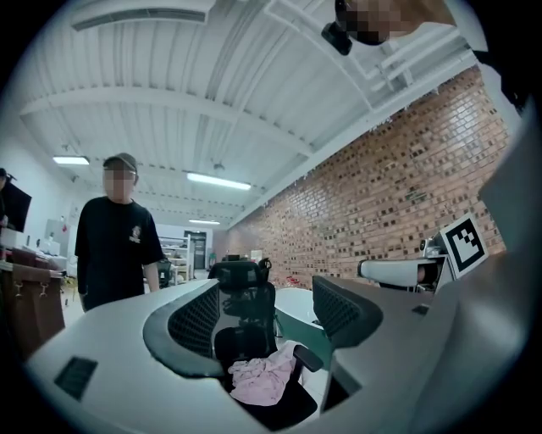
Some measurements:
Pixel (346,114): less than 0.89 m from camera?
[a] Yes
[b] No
b
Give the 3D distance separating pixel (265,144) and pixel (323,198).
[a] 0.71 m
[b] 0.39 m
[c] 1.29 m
c
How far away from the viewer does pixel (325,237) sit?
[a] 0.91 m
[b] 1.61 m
b
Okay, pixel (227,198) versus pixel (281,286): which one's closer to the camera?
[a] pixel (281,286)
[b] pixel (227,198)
a
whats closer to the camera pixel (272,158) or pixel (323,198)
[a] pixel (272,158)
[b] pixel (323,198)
b
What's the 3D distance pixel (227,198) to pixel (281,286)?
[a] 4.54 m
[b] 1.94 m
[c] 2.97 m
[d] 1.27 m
c
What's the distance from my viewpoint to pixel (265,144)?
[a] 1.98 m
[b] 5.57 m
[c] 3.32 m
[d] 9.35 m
a
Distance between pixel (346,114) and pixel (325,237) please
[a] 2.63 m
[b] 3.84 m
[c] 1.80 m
c
